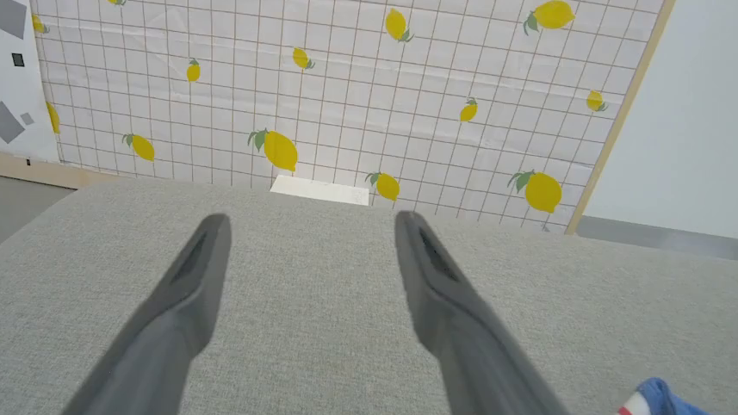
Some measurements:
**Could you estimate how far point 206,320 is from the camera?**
Roughly 8.1 centimetres

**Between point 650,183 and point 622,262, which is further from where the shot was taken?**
Point 650,183

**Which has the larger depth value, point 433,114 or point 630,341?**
Point 433,114

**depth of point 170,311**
Roughly 7.3 centimetres

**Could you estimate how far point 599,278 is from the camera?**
Roughly 40.5 centimetres

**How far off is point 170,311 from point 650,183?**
Roughly 135.7 centimetres

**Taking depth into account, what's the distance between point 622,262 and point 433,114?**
Roughly 53.3 centimetres

